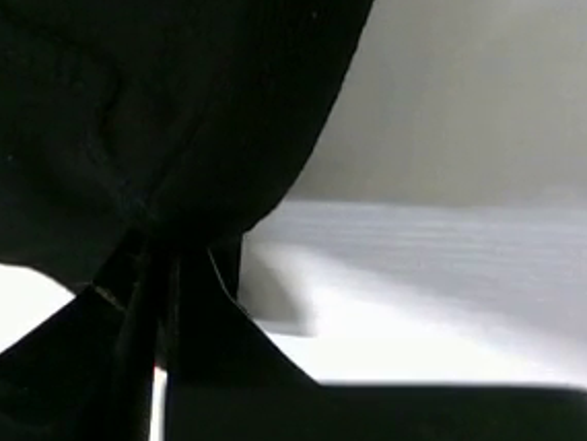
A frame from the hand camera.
In this image, which is closer: the spot at pixel (x=316, y=170) or the spot at pixel (x=303, y=363)? The spot at pixel (x=316, y=170).
From this vantage point, how far off is the spot at pixel (x=421, y=124)? 12.3 cm.
As seen in the photo, which lies farther from the camera: the spot at pixel (x=250, y=75) or the spot at pixel (x=29, y=378)? The spot at pixel (x=250, y=75).
